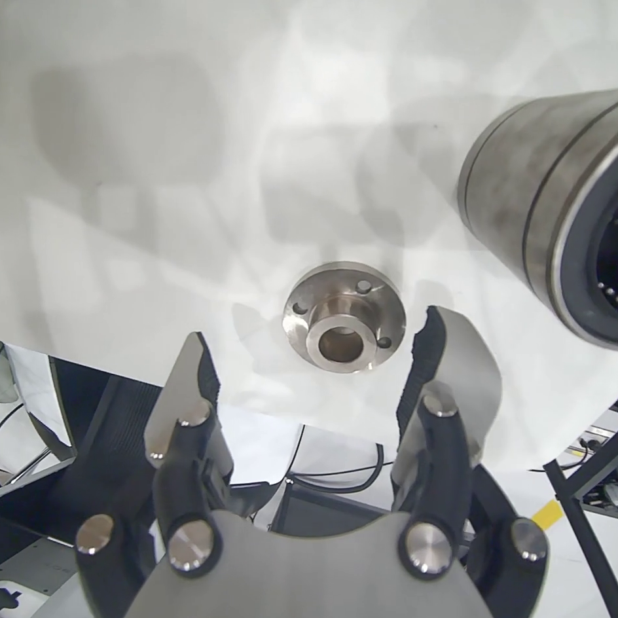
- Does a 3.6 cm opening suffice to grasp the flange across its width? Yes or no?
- No.
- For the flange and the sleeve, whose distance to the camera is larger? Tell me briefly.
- Of the two, the flange and the sleeve, the farther is the flange.
